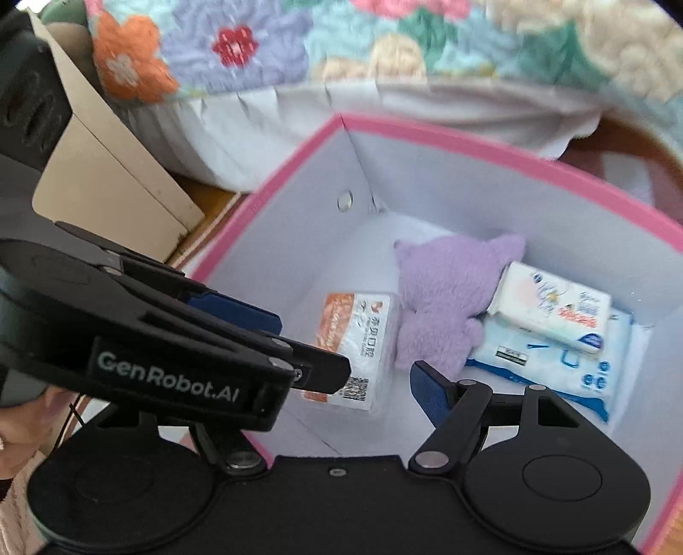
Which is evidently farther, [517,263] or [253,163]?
[253,163]

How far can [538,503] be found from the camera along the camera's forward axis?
0.121ft

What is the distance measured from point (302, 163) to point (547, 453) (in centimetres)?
21.2

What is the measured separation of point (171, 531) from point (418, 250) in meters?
0.217

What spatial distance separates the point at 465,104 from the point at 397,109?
0.190ft

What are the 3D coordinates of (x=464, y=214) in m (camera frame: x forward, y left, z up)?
(0.218, -0.093, 0.060)

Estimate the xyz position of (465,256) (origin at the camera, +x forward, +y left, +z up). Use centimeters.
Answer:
(20.2, -8.5, 2.6)

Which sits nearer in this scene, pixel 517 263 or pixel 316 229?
pixel 517 263

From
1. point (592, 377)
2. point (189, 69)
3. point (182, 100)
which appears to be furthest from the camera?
point (182, 100)

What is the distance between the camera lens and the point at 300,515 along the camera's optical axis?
0.141 ft

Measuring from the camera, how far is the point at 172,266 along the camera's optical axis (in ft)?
1.188

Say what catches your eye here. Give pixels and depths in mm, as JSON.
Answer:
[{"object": "beige cardboard box", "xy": [111, 171], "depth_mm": 262}]

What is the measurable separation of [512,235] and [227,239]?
0.628 feet

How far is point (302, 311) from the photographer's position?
268 millimetres

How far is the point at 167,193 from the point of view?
1.092 feet

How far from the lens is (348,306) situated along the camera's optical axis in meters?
0.220

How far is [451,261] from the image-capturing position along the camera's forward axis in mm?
204

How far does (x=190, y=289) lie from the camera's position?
14.4cm
